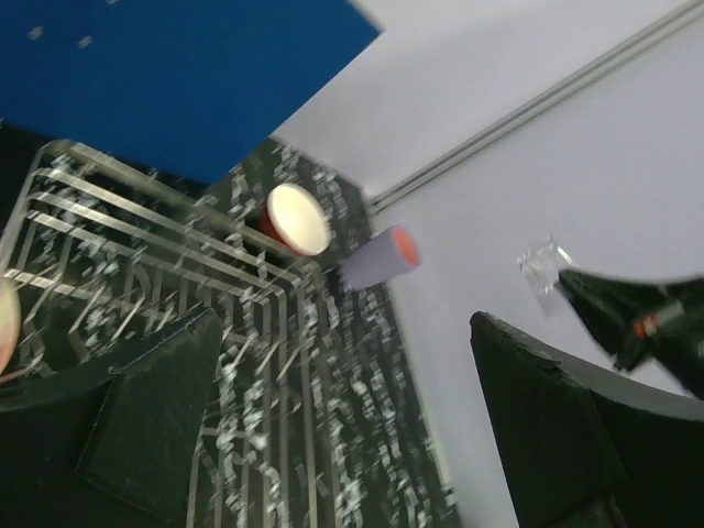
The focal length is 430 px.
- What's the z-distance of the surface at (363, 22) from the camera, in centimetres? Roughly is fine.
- 43 cm
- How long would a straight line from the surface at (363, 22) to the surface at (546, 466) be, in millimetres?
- 449 mm
